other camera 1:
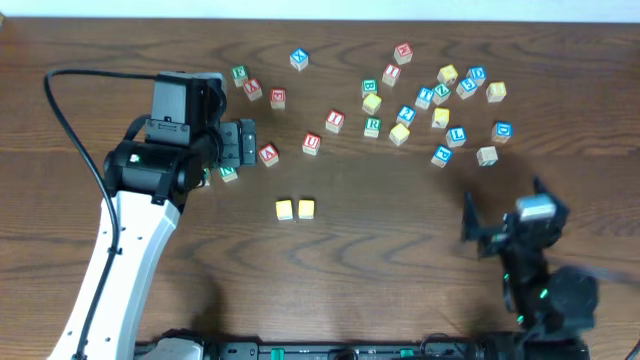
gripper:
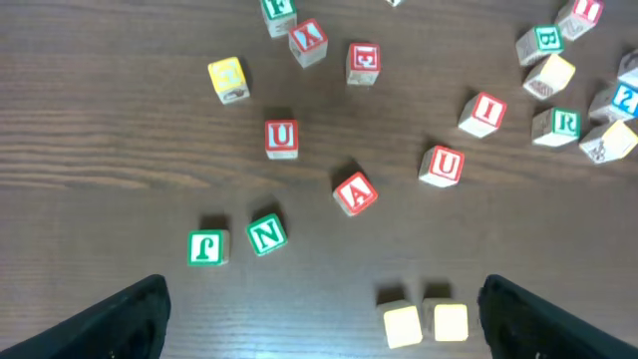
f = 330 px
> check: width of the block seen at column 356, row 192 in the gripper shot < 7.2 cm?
Yes.
